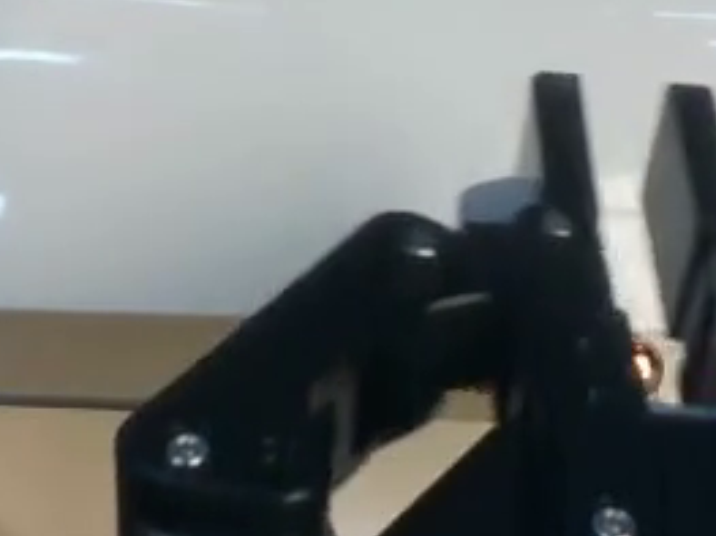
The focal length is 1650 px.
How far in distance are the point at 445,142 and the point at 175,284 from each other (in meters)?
0.062

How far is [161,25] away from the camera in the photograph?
1.141ft

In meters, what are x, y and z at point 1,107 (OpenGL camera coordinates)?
(-0.072, 0.032, -0.342)

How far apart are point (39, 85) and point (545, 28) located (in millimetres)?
105

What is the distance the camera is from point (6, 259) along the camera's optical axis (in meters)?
0.335

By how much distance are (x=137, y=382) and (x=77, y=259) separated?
0.095 feet

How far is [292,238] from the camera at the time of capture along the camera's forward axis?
338mm

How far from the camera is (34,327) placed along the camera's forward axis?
331 mm

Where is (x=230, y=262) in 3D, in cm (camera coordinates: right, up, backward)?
(-2.6, 0.1, -33.7)

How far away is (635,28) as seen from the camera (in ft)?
1.160

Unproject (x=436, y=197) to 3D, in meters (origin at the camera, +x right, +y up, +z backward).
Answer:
(0.016, 0.014, -0.340)

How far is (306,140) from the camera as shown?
0.342 meters

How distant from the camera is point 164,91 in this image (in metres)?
0.344

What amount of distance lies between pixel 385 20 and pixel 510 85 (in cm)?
2.9

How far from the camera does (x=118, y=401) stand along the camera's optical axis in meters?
0.322

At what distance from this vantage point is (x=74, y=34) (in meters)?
0.347
